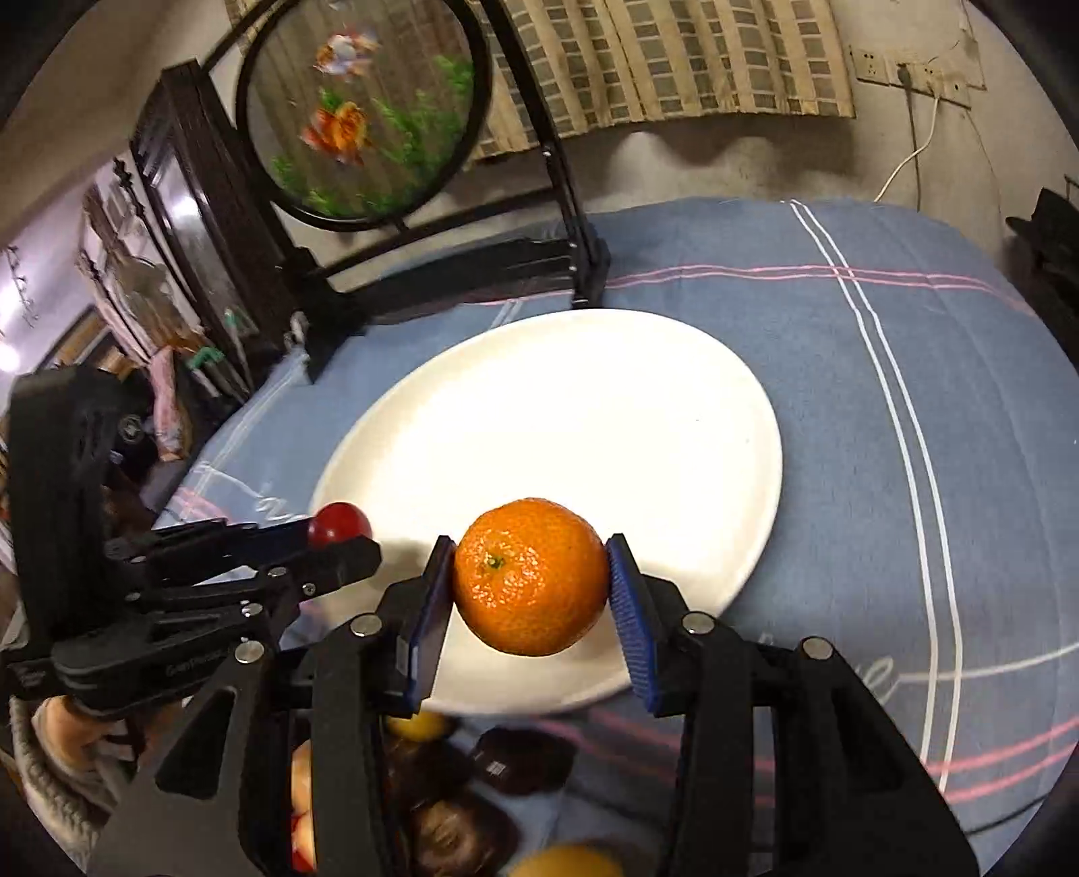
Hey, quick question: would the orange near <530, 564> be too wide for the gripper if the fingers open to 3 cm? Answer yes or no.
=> Yes
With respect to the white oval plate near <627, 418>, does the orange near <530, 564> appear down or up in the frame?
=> Down
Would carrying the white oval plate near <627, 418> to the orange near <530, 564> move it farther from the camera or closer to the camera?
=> Closer
